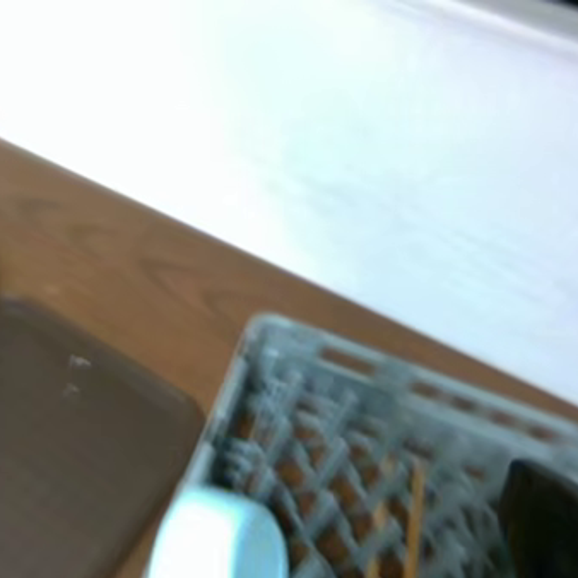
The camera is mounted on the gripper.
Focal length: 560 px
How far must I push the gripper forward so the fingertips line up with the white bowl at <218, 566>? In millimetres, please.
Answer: 187 mm.
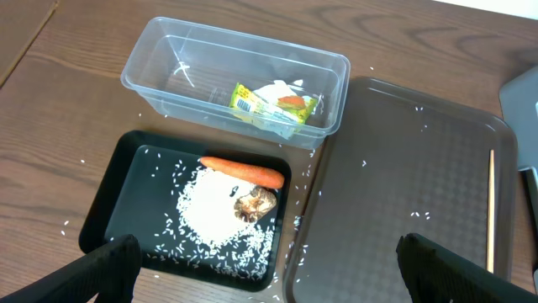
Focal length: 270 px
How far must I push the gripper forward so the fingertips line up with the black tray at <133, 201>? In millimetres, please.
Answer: 272 mm.
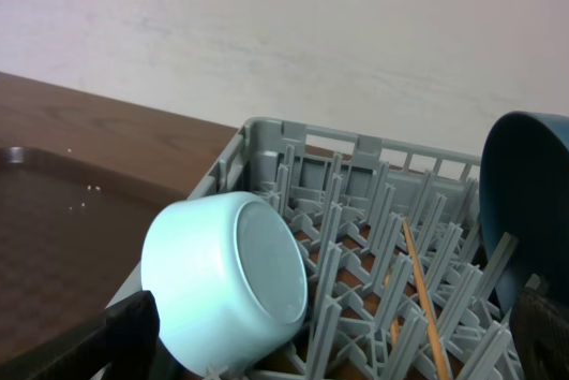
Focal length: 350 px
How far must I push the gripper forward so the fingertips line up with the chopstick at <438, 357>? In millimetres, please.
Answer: 119 mm.
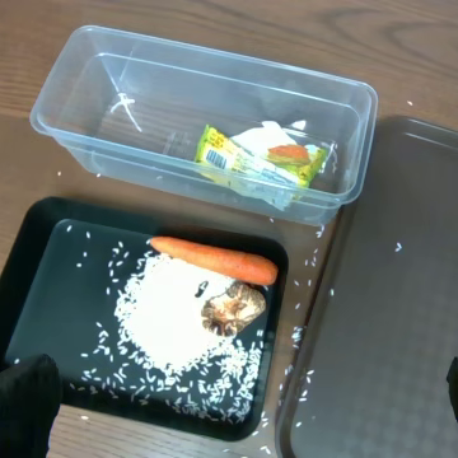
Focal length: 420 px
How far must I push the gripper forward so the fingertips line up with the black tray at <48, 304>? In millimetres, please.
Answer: 272 mm.
